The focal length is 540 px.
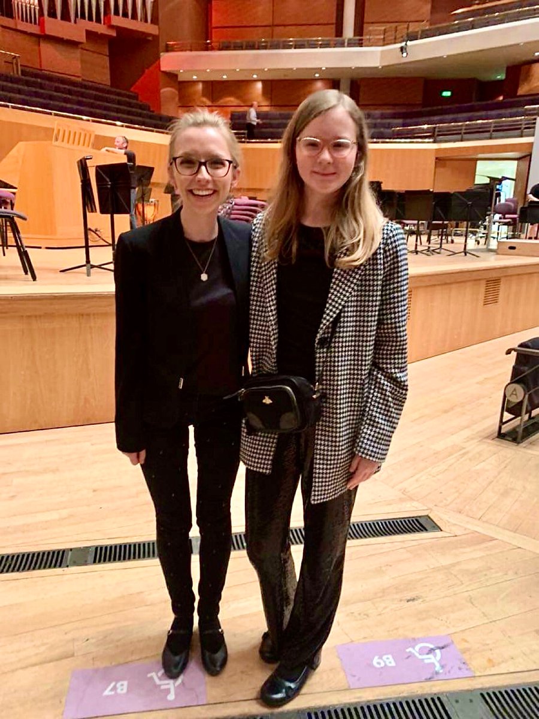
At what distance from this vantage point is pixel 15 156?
17.0ft

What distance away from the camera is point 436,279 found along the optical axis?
3.99 meters

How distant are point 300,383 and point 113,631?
2.91ft

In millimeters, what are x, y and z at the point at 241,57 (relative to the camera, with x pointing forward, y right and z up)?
(13945, -734, 7784)

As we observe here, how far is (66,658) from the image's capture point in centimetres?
128

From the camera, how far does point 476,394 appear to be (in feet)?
11.1

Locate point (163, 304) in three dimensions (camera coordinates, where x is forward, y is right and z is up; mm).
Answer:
(999, -195, 101)

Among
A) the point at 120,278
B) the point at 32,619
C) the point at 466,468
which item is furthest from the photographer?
the point at 466,468

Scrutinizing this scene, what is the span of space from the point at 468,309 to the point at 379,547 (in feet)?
10.4

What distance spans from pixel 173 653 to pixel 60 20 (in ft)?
46.3

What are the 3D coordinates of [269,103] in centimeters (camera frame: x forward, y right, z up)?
(1535, 1, 728)

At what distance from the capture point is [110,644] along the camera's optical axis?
1324mm

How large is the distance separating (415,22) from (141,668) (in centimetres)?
1645

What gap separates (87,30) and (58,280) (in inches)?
495

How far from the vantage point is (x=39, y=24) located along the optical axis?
38.1ft

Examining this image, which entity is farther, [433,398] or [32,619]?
[433,398]

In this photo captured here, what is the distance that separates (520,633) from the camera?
54.4 inches

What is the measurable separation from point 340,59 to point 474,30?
318 centimetres

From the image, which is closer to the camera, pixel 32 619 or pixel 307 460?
pixel 307 460

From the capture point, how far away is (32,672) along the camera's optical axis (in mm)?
1231

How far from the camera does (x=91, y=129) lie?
9016 millimetres

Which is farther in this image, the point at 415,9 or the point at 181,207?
the point at 415,9

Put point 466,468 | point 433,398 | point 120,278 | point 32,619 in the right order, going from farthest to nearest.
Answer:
point 433,398 → point 466,468 → point 32,619 → point 120,278
